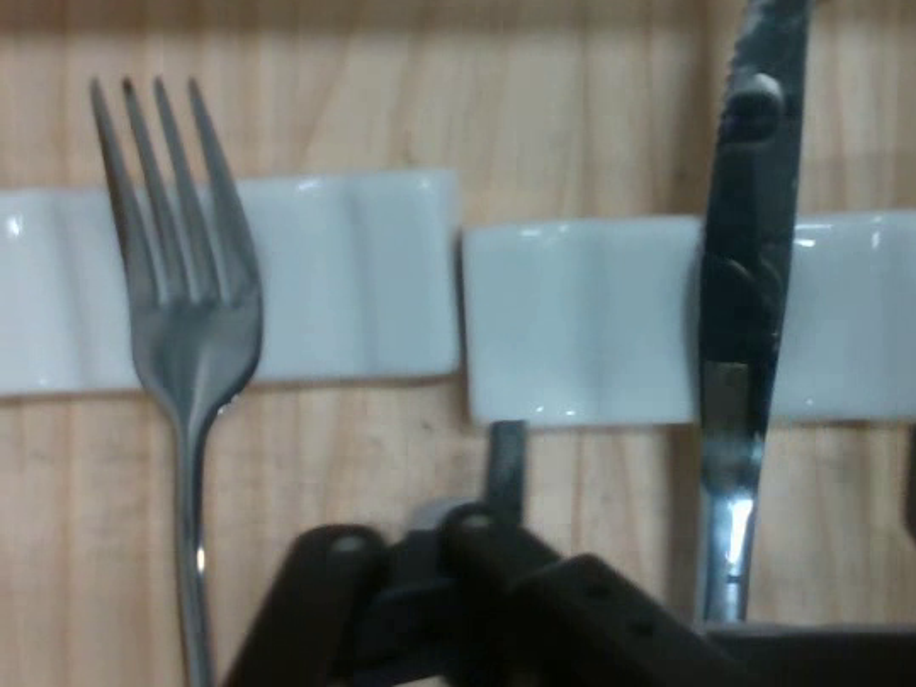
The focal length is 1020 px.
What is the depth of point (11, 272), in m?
0.215
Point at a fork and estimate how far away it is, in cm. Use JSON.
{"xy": [186, 312], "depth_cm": 21.5}
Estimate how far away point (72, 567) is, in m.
0.241
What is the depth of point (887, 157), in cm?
23.0
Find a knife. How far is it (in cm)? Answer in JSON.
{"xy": [748, 281], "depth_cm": 20.8}
